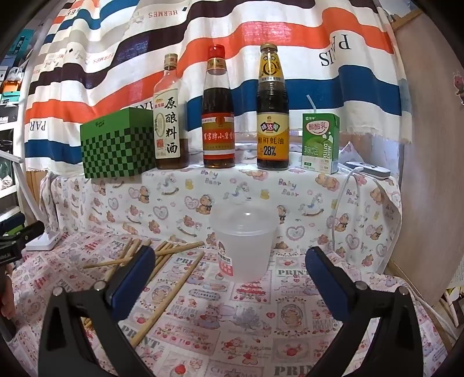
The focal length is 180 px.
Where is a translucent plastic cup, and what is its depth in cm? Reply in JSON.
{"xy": [244, 228], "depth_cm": 20.3}
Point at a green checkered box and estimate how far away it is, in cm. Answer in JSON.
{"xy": [116, 143], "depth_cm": 28.1}
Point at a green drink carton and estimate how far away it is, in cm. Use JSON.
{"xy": [321, 128], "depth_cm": 26.8}
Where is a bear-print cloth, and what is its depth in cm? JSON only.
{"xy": [269, 326], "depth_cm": 16.0}
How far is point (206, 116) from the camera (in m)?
0.30
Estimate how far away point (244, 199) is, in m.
0.30
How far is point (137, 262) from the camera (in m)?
0.08
